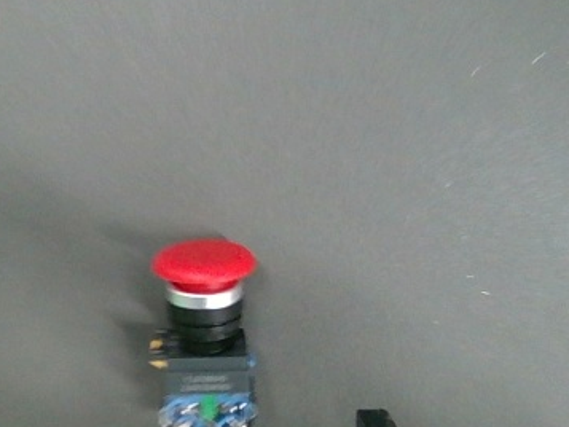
estimated depth of the spot at (94, 179): 24.0 cm
the spot at (112, 421) depth from viewpoint: 26.0 cm
the red button at pixel (204, 349) camera depth: 23.0 cm
